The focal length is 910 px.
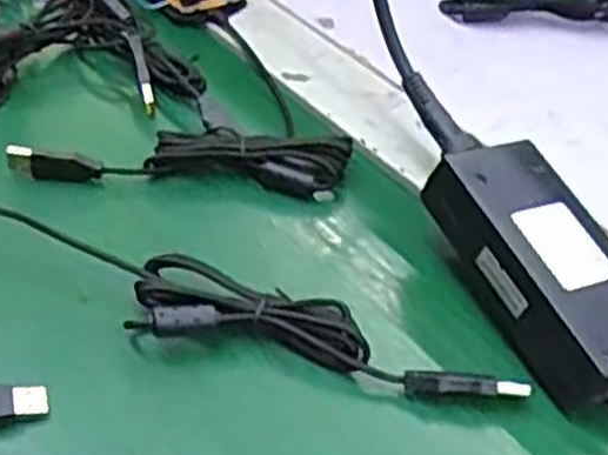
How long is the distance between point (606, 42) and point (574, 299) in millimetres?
248

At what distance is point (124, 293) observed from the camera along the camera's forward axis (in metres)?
0.40

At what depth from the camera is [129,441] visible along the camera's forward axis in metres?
0.35

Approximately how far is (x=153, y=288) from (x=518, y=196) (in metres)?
0.16

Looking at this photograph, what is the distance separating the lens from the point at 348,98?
0.52m

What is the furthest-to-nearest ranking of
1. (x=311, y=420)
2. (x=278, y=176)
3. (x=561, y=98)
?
1. (x=561, y=98)
2. (x=278, y=176)
3. (x=311, y=420)

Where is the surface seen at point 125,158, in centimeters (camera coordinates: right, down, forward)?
(-9.4, -3.7, 47.7)

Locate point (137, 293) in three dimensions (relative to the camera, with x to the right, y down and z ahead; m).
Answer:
(-0.073, 0.029, 0.395)

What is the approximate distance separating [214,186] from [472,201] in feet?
0.45

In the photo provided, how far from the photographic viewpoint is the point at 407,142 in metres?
0.50

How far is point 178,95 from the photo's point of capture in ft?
1.70

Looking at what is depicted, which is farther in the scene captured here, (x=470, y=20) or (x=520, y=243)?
(x=470, y=20)

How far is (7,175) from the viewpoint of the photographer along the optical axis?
46.8cm

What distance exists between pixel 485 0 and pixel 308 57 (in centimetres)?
11.9

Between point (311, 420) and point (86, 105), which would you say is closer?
point (311, 420)

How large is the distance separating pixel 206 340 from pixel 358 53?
0.24 meters

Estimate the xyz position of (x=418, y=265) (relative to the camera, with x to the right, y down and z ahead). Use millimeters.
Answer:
(54, 18, 444)

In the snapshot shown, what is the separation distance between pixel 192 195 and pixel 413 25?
18.2 cm

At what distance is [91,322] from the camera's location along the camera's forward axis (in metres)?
0.40

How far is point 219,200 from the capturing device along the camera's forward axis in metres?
0.46

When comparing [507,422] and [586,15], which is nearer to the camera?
[507,422]

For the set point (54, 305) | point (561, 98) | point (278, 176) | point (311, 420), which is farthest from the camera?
point (561, 98)

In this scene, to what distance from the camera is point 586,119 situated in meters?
0.52
